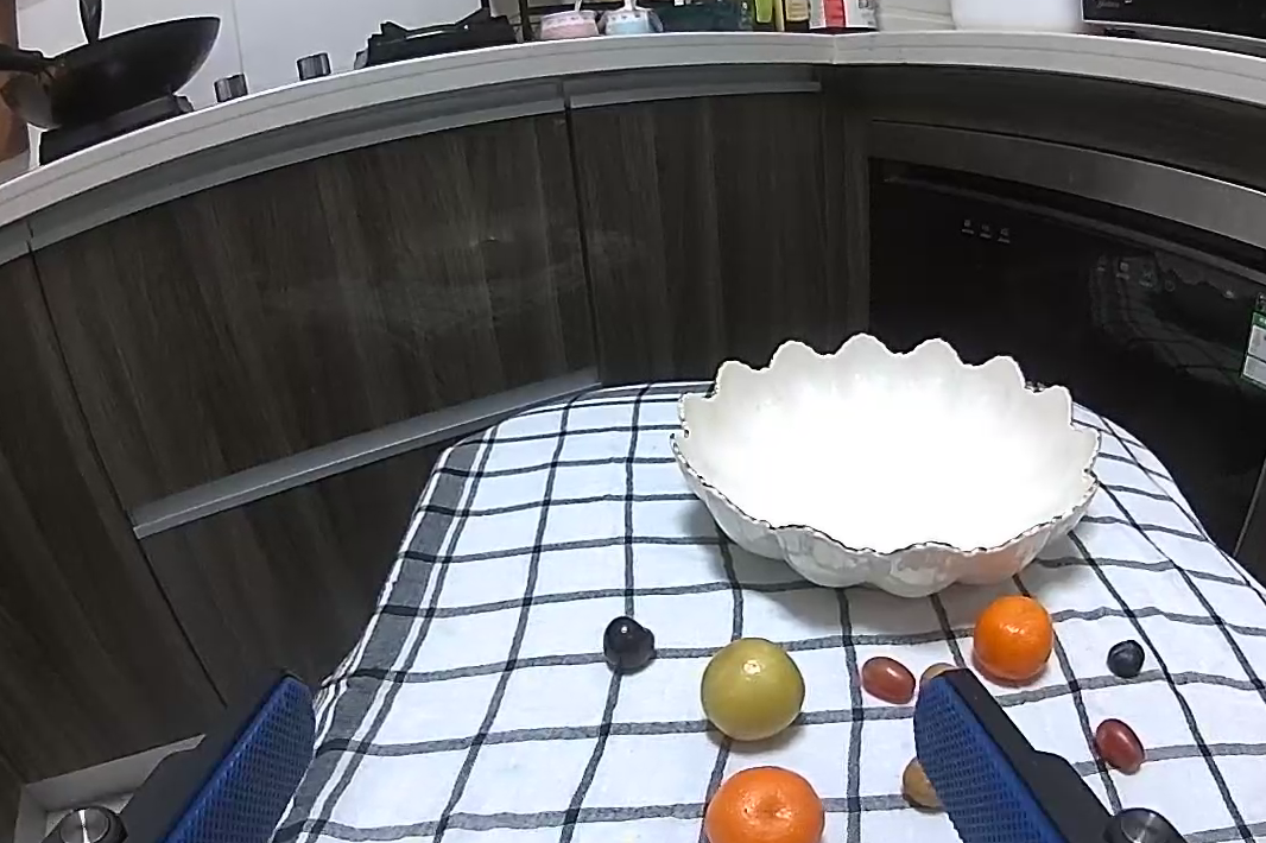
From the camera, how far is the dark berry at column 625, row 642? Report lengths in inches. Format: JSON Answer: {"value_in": 14.6}
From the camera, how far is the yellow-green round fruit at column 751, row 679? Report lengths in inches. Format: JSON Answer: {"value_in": 12.2}
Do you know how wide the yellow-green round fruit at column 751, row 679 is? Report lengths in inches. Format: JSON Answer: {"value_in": 1.8}
